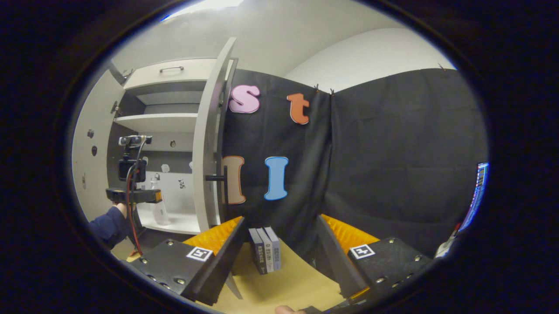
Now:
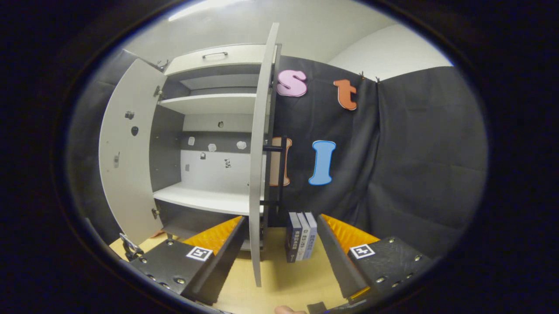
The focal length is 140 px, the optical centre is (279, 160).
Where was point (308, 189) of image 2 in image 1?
[265, 205]
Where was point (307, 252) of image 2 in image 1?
[276, 264]
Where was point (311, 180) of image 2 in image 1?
[266, 196]
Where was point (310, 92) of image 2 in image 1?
[263, 108]
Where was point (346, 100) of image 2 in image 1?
[299, 114]
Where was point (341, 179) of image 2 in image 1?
[297, 192]
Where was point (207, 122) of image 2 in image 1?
[159, 141]
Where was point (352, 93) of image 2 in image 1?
[304, 107]
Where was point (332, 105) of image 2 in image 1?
[284, 120]
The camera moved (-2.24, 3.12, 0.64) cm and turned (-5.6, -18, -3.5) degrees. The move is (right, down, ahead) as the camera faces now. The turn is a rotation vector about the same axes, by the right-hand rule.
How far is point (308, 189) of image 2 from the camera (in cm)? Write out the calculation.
In image 1: (265, 205)
Lens distortion: too large to triangulate
Estimated depth ≈ 85.8 cm
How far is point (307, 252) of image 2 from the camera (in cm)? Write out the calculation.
In image 1: (276, 264)
Lens distortion: too large to triangulate
Estimated depth ≈ 55.9 cm
